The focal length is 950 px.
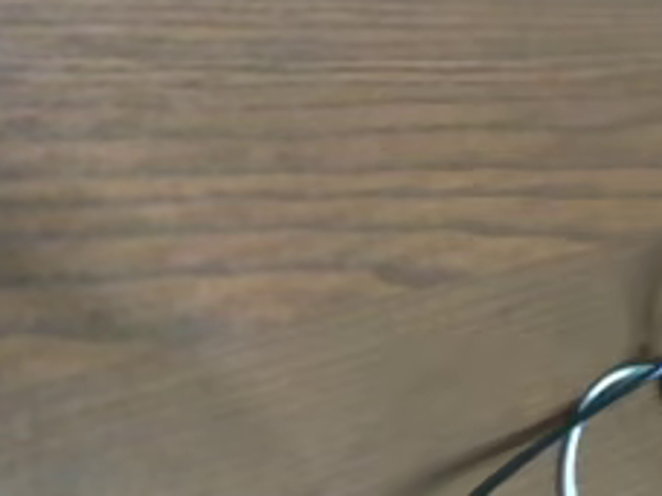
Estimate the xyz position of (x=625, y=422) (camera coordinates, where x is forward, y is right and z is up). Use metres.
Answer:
(0.367, 0.118, -0.071)

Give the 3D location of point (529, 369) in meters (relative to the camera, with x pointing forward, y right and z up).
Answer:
(0.359, 0.076, -0.047)

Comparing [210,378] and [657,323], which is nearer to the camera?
[210,378]

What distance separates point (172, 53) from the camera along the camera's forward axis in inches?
13.68

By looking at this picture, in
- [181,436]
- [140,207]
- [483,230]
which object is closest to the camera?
[181,436]

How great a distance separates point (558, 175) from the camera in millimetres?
399

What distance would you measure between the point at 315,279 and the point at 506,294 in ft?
0.258

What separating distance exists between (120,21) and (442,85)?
122 millimetres

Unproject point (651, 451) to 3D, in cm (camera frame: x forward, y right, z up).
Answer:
(36.8, 13.0, -8.4)

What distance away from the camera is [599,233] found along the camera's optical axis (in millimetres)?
397

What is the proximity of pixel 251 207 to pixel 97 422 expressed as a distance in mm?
87

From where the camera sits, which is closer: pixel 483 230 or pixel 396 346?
pixel 396 346

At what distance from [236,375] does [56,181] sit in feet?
0.260

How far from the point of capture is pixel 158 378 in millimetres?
305

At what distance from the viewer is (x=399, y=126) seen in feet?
1.230

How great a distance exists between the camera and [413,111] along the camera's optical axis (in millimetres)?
380

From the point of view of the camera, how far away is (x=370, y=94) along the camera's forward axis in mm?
375

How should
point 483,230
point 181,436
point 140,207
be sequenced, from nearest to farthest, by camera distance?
point 181,436
point 140,207
point 483,230

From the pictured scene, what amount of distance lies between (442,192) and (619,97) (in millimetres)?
121

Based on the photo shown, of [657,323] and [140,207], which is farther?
[657,323]

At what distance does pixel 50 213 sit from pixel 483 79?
182 millimetres

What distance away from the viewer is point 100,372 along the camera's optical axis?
299 millimetres

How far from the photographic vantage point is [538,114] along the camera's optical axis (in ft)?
1.334
